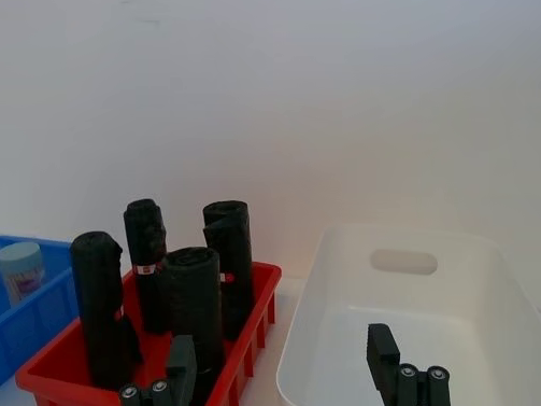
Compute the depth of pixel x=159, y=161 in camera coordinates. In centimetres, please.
62.1 cm
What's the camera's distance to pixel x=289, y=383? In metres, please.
0.329 m
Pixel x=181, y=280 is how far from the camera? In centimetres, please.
33.1 cm
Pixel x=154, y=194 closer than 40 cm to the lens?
Nope
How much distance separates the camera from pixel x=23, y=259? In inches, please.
20.2 in
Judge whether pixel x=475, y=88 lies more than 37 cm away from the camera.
Yep
